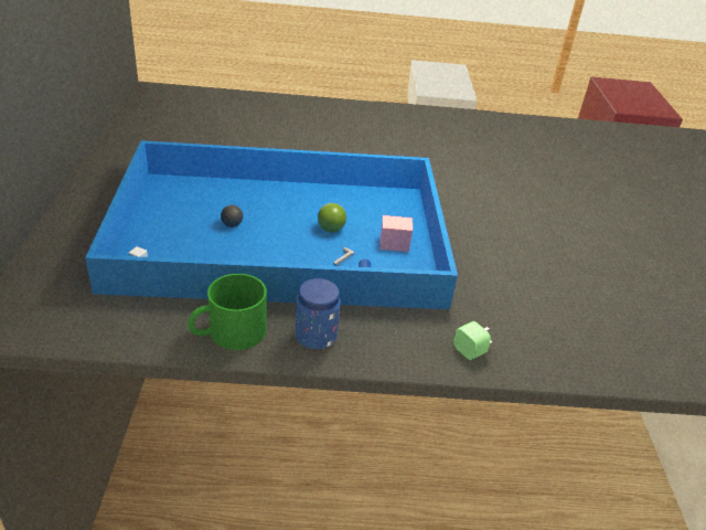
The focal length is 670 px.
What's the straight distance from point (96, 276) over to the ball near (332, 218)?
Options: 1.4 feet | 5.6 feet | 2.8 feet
1.4 feet
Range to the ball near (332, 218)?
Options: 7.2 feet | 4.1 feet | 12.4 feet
4.1 feet
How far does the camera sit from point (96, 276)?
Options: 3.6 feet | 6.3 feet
3.6 feet
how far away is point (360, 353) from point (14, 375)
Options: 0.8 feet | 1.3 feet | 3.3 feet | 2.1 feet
2.1 feet
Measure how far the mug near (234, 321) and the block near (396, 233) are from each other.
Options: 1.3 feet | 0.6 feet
1.3 feet
